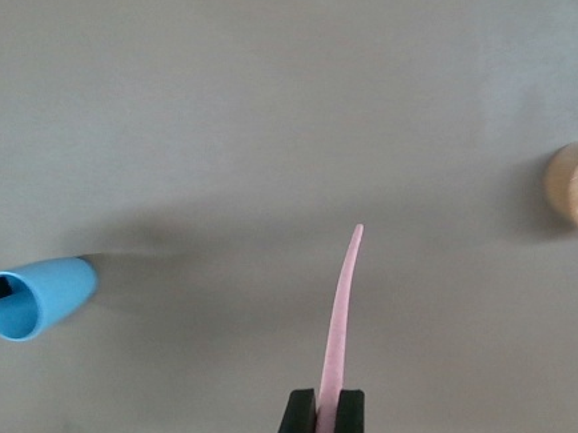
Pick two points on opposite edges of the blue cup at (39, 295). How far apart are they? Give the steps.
True span ≈ 6.9 cm
Endpoints: (32, 264), (47, 328)
Apparent span = √((47 - 32)² + (328 - 264)²) = 66 px
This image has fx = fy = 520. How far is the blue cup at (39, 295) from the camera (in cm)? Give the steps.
Distance = focal length × true span / apparent span = 520 × 6.9 / 66 = 54.4 cm
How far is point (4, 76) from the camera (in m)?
0.601
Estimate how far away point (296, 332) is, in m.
0.595
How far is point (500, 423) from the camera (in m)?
0.570
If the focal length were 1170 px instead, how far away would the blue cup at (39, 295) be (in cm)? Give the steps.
Distance = focal length × true span / apparent span = 1170 × 6.9 / 66 = 122.3 cm
